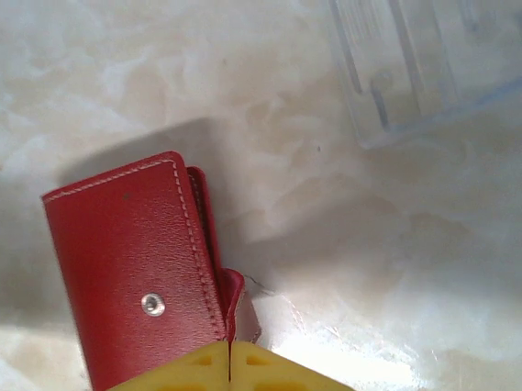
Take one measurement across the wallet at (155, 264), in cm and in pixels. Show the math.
True size ≈ 6.4 cm
Opposite edges: (68, 293), (217, 244)
Size in the image = √((217 - 68)² + (293 - 244)²) = 157 px
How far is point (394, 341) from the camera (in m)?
0.132
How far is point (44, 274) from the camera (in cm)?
17.9
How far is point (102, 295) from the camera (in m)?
0.140
